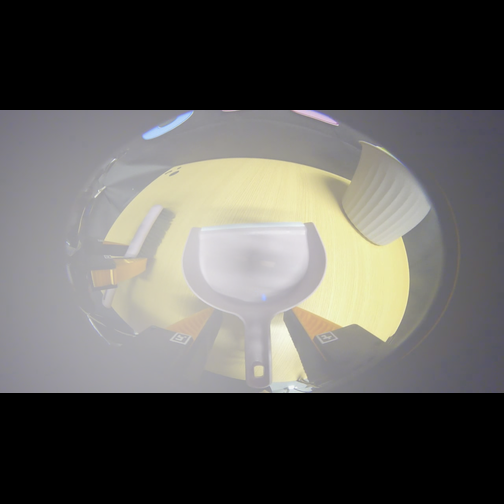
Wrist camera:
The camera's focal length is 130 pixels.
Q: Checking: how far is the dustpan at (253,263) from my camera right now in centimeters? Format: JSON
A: {"estimate_cm": 14.1}
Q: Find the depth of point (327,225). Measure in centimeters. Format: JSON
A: {"estimate_cm": 20.1}
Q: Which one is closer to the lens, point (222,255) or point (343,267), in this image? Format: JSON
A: {"estimate": "point (222,255)"}
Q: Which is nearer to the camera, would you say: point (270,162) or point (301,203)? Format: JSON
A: {"estimate": "point (301,203)"}
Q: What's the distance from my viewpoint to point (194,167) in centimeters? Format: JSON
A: {"estimate_cm": 25.1}
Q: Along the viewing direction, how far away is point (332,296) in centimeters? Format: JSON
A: {"estimate_cm": 15.1}
